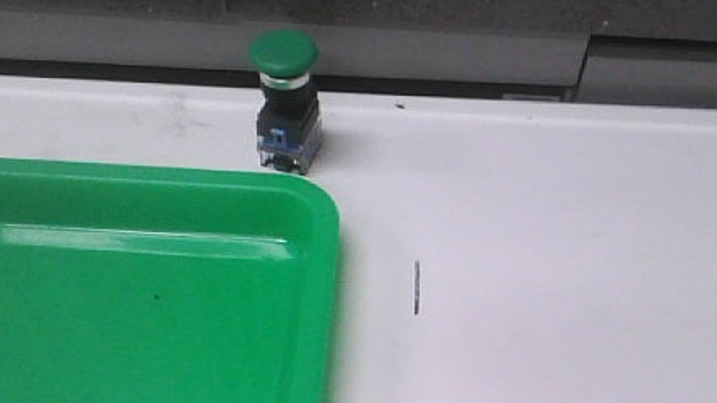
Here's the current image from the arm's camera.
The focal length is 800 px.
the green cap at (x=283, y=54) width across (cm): 3.6
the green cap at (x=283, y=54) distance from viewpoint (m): 0.438
